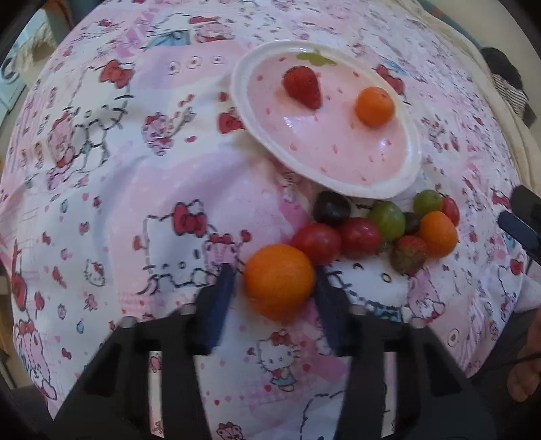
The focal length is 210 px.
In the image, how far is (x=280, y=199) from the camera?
0.462 ft

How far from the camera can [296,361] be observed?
98mm

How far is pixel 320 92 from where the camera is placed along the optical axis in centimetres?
17.1

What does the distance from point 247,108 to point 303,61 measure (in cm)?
11.9

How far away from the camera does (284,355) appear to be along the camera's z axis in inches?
3.96

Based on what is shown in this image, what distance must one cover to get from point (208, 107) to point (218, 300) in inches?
5.68

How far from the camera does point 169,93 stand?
14.6 centimetres

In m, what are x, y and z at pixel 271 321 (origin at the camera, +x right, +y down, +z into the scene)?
(0.000, 0.064, 0.117)

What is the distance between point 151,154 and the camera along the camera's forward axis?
0.418ft

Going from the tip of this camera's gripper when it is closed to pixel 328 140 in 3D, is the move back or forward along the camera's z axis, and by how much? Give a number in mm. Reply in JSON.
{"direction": "forward", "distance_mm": 44}

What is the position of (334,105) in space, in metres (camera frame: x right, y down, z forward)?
(0.065, -0.116, 0.189)

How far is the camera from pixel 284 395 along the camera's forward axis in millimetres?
85

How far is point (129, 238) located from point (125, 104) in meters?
0.119

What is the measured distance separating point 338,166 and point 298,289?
0.366 feet

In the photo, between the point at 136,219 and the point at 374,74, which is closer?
the point at 136,219

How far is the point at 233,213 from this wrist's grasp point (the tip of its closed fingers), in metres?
0.044

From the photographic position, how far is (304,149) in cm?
16.4

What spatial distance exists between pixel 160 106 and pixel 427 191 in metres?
0.260

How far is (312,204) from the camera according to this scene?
147mm

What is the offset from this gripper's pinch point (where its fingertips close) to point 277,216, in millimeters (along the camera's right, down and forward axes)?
(4, -35, 8)

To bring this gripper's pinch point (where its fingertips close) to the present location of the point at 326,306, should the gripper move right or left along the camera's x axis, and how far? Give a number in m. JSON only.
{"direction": "right", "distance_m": 0.025}

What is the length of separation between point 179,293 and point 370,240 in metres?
0.130

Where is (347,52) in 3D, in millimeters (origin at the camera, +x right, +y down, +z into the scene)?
(101, -220, 200)

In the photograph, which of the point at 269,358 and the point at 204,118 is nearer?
the point at 269,358

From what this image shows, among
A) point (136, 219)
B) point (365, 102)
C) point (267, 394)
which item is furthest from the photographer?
point (365, 102)

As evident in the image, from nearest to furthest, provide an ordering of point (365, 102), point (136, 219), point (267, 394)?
1. point (267, 394)
2. point (136, 219)
3. point (365, 102)
